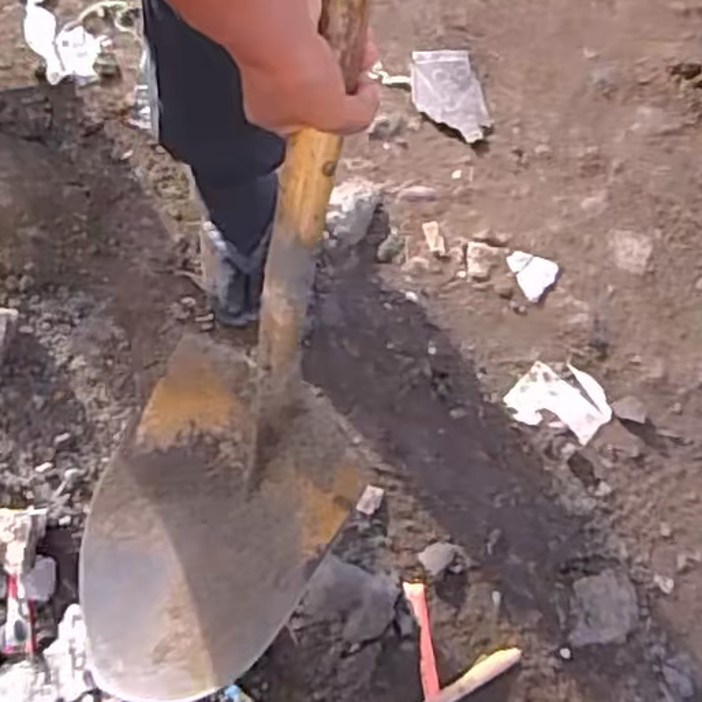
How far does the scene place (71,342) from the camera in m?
0.880

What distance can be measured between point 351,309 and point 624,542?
37.2 centimetres

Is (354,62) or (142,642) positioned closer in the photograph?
(354,62)

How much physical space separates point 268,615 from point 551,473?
379mm

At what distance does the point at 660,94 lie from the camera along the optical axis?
102.2cm

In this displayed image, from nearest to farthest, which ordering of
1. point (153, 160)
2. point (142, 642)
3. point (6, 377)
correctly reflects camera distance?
point (142, 642)
point (6, 377)
point (153, 160)

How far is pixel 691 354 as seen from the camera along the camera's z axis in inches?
37.06

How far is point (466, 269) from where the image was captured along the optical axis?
95.9 cm

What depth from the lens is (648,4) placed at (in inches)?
41.55

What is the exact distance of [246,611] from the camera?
663mm

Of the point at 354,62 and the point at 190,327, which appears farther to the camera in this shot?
the point at 190,327

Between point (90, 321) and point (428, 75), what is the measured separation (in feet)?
1.614

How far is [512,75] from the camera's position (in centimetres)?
103.9

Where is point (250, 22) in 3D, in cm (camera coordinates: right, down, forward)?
(-5.2, -17.0, 43.8)

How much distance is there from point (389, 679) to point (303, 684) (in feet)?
0.274

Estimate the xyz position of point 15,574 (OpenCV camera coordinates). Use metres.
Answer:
(-0.316, 0.210, 0.789)

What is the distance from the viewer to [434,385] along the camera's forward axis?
914 millimetres

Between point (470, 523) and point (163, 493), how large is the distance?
12.76 inches

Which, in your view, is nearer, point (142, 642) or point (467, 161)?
point (142, 642)

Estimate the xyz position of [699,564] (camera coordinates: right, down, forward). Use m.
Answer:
(0.351, 0.216, 0.884)

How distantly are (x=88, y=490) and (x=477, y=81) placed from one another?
652 millimetres

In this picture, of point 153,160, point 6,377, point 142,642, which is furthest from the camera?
point 153,160

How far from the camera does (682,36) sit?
3.435 ft
